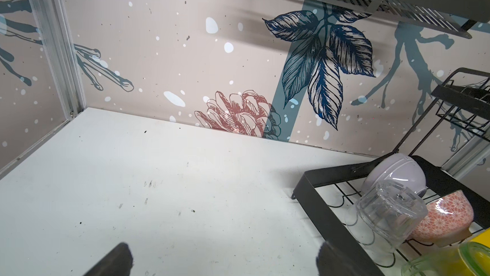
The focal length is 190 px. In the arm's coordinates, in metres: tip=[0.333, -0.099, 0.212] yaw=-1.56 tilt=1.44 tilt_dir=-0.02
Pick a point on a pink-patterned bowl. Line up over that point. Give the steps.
Pink-patterned bowl: pixel (442, 228)
Where the gripper would land: below the picture
Error right in the picture ≈ 0.403 m
Error up in the picture ≈ 0.132 m
Picture right, in the arm's axes = (cos(yaw), sin(yaw)) = (cos(-1.56), sin(-1.56)) = (0.011, -1.000)
Picture up, in the arm's axes = (-sin(yaw), cos(yaw)) = (1.000, 0.011)
Move = error right × picture right + error up × picture up = 0.403 × (0.011, -1.000) + 0.132 × (1.000, 0.011) = (0.136, -0.402) m
New position = tip + move = (0.333, -0.099) + (0.136, -0.402) = (0.469, -0.501) m
Length of the move = √(0.136² + (-0.402)²) = 0.424 m
Lined up already (within 0.02 m)? 0.424 ≥ 0.02, so no
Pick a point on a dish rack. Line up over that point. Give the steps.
Dish rack: pixel (313, 190)
Where the gripper would land: below the picture
Error right in the picture ≈ 0.204 m
Error up in the picture ≈ 0.193 m
Picture right, in the arm's axes = (cos(yaw), sin(yaw)) = (cos(-1.56), sin(-1.56)) = (0.011, -1.000)
Picture up, in the arm's axes = (-sin(yaw), cos(yaw)) = (1.000, 0.011)
Move = error right × picture right + error up × picture up = 0.204 × (0.011, -1.000) + 0.193 × (1.000, 0.011) = (0.195, -0.202) m
New position = tip + move = (0.333, -0.099) + (0.195, -0.202) = (0.528, -0.301) m
Length of the move = √(0.195² + (-0.202)²) = 0.281 m
Lined up already (within 0.02 m)? 0.281 ≥ 0.02, so no
